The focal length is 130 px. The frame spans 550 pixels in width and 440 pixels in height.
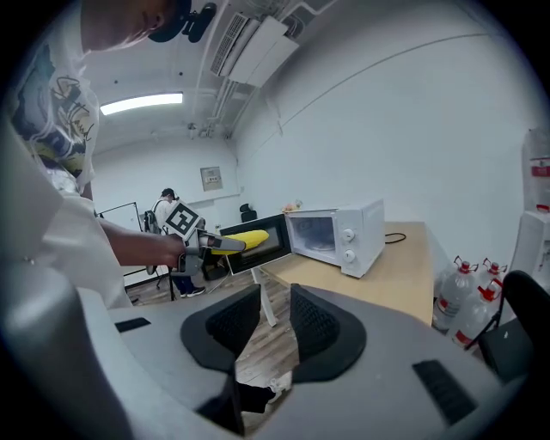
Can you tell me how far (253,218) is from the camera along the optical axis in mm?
2808

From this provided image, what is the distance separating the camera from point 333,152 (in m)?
1.142

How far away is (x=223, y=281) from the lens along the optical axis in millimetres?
1937

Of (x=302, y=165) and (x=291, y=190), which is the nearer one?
(x=302, y=165)

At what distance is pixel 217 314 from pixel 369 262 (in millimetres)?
528

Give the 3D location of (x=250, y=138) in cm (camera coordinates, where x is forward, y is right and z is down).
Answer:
(226.4, -48.7, -160.1)

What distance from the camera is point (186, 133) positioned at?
2.213 metres

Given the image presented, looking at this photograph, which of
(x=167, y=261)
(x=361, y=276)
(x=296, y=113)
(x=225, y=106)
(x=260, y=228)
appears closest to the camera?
(x=167, y=261)

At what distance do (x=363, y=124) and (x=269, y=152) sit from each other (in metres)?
1.406

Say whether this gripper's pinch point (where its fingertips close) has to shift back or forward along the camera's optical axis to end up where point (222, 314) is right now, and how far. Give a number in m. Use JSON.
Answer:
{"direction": "back", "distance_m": 0.044}

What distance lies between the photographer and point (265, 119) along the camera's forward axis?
1789 mm

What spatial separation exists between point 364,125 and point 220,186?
9.294ft

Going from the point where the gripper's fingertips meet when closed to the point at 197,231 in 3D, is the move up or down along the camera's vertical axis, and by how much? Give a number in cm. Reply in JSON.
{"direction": "up", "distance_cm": 3.0}

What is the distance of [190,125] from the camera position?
1.821m

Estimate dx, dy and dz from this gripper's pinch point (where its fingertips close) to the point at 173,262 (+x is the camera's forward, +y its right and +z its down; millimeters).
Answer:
(136, -225, 42)

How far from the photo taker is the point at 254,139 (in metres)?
2.161

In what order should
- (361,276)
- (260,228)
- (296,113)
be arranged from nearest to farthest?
(361,276) → (260,228) → (296,113)

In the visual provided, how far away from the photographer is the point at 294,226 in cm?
71.9

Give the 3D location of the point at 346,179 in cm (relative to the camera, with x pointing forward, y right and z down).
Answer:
(110.7, 67.2, -39.4)

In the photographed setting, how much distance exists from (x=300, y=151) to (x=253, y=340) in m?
2.015

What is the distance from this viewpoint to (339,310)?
61mm

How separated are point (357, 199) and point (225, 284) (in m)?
2.078

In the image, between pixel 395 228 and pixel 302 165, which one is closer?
pixel 395 228

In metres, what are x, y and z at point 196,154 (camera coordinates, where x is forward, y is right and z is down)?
(2.451, -1.763, -1.486)

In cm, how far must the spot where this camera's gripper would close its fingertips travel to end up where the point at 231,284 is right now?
204.3

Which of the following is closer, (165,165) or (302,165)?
(302,165)

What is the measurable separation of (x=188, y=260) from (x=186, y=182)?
286.1 cm
